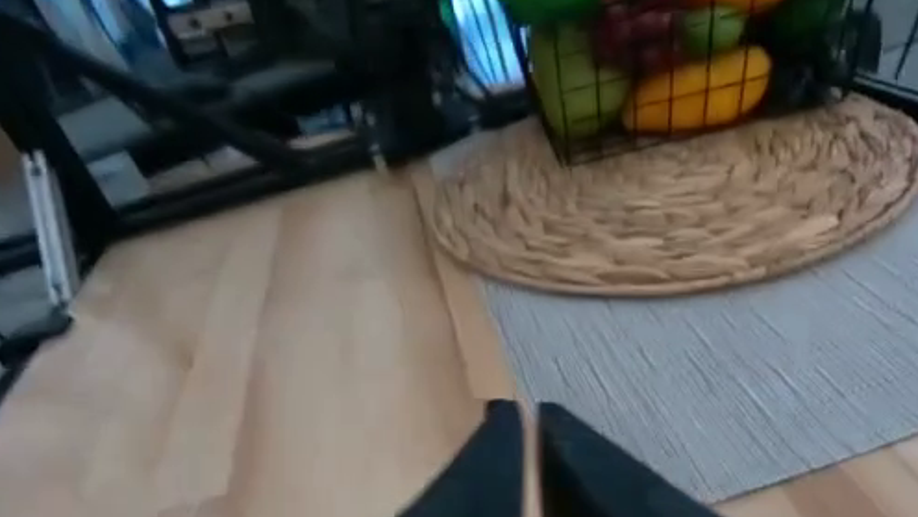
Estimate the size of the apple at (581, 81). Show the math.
Actual span ≈ 8.4 cm
Endpoints: (564, 24), (597, 130)
Span in the image = sqrt((597 - 564)^2 + (130 - 24)^2) = 111 px
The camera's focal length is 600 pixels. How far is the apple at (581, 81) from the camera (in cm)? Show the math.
Depth = focal length * actual span / span in the image = 600 * 8.4 / 111 = 45.4 cm
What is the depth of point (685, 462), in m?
0.264
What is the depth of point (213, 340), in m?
0.438
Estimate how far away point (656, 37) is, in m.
0.440
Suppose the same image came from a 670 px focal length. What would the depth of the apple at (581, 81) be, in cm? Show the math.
Depth = focal length * actual span / span in the image = 670 * 8.4 / 111 = 50.7 cm
